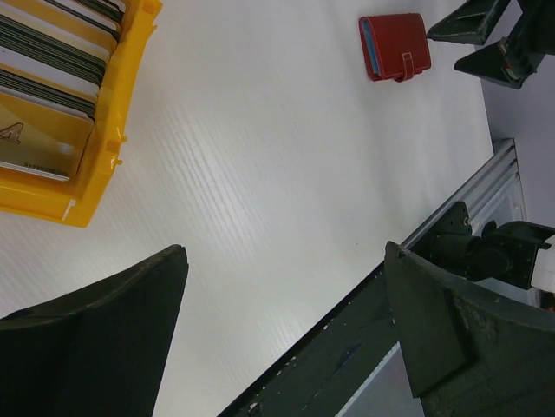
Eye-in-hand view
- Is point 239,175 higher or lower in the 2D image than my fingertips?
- higher
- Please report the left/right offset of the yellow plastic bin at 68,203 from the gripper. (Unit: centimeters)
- left 14.2 cm
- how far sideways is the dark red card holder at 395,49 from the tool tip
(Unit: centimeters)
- right 13.8 cm
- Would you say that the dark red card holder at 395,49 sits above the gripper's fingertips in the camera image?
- yes
